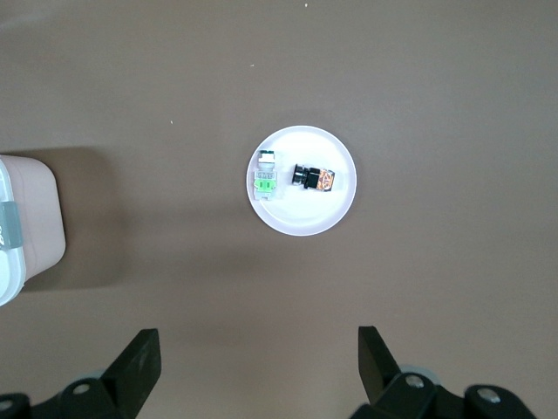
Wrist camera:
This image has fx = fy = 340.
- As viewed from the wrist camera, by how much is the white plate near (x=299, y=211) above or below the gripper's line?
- 0.9 cm up
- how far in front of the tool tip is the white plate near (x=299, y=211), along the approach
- 43.0 cm
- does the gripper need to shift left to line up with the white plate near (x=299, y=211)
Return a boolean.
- false
